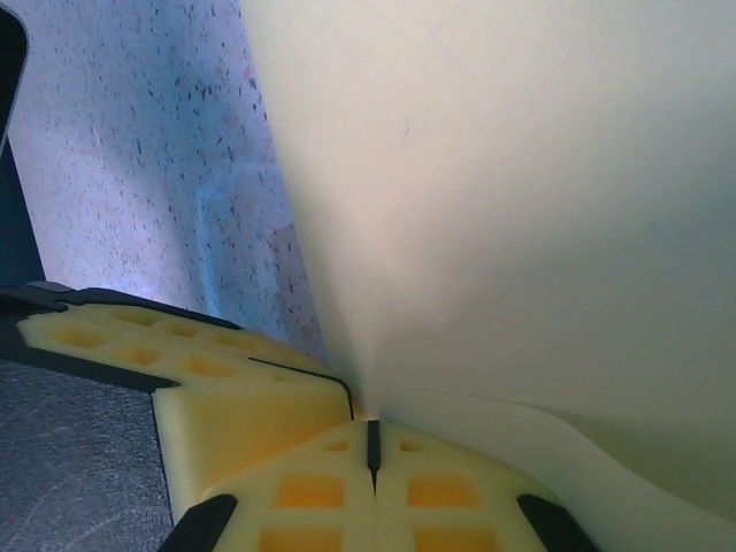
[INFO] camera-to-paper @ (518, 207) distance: 6 cm.
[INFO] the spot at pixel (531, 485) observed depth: 7 cm.
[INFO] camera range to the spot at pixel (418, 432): 8 cm.
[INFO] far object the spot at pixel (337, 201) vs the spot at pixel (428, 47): The spot at pixel (337, 201).
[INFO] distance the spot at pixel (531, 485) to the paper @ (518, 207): 4 cm.
